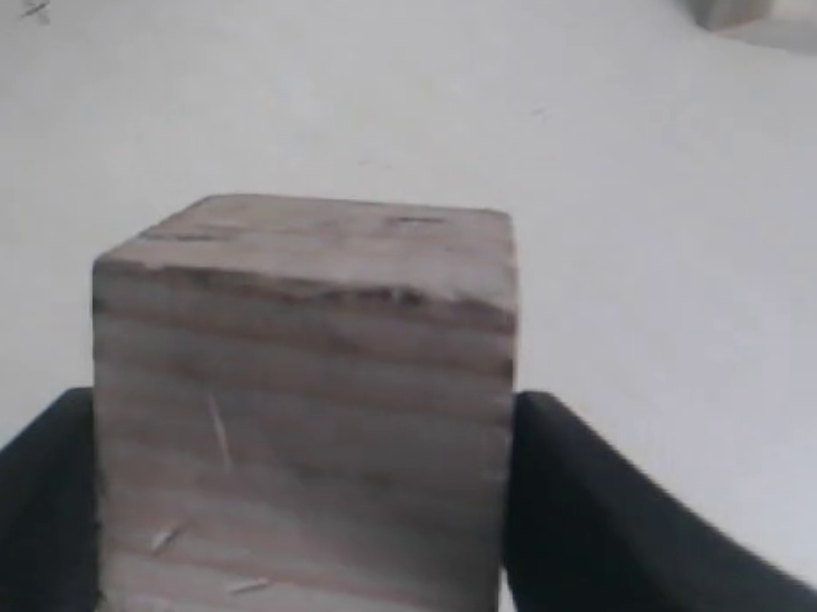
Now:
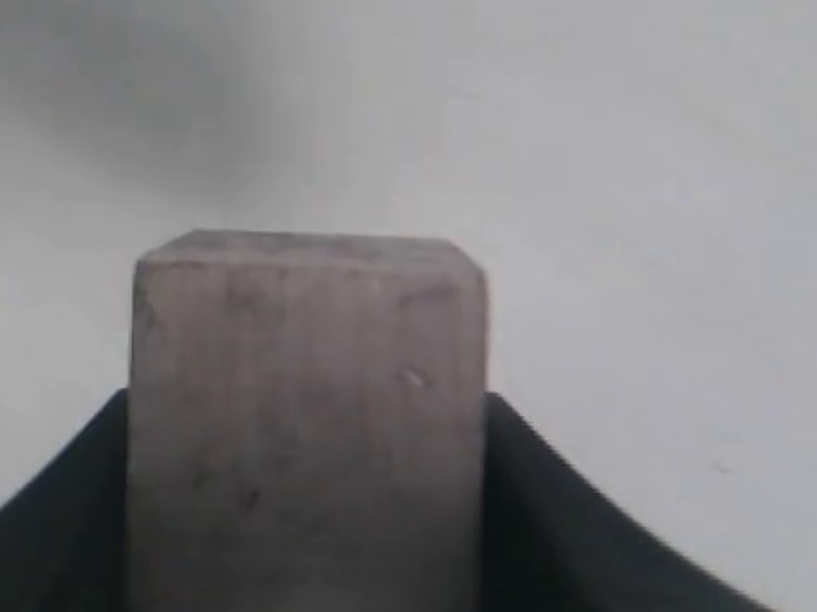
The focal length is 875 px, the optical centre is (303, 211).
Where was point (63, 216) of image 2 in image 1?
out of view
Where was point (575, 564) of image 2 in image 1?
on the gripper
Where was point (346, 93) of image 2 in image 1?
out of view
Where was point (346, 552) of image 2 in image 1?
on the gripper
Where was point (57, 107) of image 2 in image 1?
out of view
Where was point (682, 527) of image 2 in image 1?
[810, 83]
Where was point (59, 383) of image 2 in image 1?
[344, 42]
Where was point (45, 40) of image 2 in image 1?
out of view
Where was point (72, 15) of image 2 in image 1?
out of view
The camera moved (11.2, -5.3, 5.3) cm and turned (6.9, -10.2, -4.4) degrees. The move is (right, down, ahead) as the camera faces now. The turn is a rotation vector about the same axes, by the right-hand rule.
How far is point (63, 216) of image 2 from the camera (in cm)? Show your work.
Match in image 1: out of view, so can't triangulate
Depth ≈ 19.0 cm
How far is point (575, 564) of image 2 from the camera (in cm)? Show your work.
Match in image 1: it moves with the camera, so can't triangulate
Depth ≈ 7.2 cm
